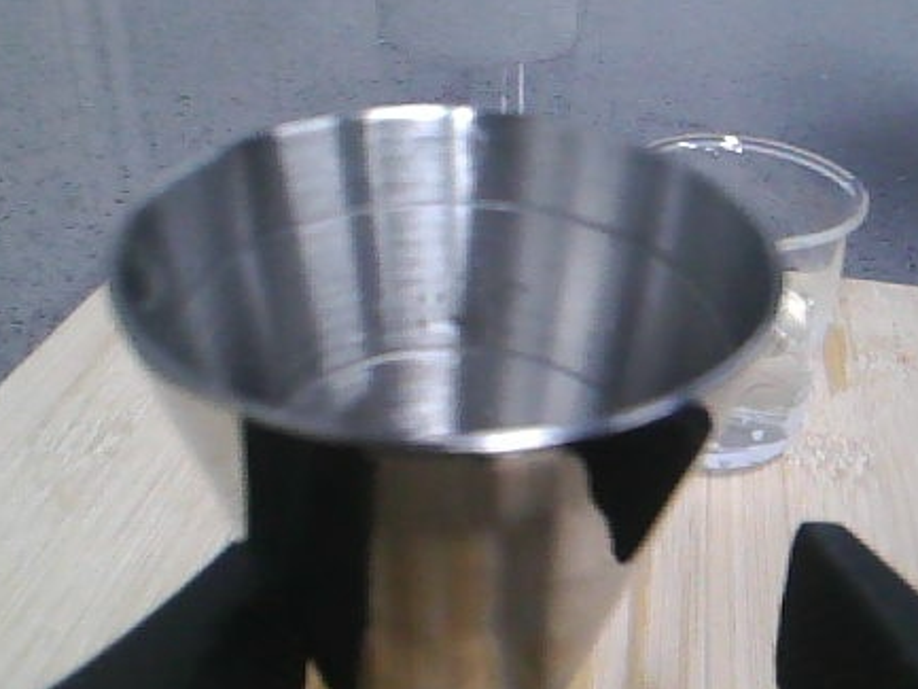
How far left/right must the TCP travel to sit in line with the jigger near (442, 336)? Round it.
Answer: left: 1 centimetre
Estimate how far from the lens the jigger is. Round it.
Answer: about 10 centimetres
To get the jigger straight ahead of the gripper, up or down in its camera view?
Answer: up
